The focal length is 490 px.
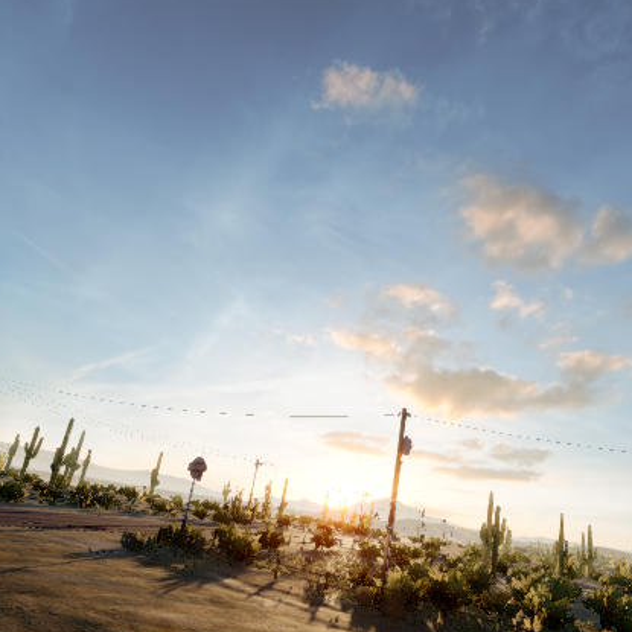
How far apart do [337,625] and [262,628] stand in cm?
322

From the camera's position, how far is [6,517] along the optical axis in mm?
23435

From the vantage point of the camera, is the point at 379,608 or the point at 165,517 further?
the point at 165,517

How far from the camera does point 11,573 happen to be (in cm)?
1247

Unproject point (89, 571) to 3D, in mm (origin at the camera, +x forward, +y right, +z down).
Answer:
(14413, -7202, 8289)

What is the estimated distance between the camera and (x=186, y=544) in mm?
22583

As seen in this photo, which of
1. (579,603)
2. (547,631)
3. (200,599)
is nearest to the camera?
(200,599)

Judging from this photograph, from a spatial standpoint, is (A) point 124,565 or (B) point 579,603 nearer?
(A) point 124,565

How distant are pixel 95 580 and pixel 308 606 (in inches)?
277

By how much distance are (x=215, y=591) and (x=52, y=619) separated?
6.70 meters

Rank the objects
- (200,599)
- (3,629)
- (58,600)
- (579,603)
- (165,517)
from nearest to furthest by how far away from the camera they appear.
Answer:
1. (3,629)
2. (58,600)
3. (200,599)
4. (579,603)
5. (165,517)

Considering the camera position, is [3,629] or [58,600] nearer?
[3,629]

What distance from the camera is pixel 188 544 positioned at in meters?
22.5

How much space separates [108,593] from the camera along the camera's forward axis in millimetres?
12274

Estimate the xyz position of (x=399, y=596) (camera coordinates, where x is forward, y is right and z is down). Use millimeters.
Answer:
(16821, 3132, 10662)

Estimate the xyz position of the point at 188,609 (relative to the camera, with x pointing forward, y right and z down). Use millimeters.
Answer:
(12188, -3478, 8124)

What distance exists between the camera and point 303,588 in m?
19.1

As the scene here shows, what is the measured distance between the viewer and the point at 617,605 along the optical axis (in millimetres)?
28183

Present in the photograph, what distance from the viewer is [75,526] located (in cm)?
2456

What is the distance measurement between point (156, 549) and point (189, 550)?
1.60 metres

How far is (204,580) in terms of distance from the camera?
1666 centimetres

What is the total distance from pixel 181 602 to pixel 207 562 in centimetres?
897

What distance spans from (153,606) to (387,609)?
8.57 metres
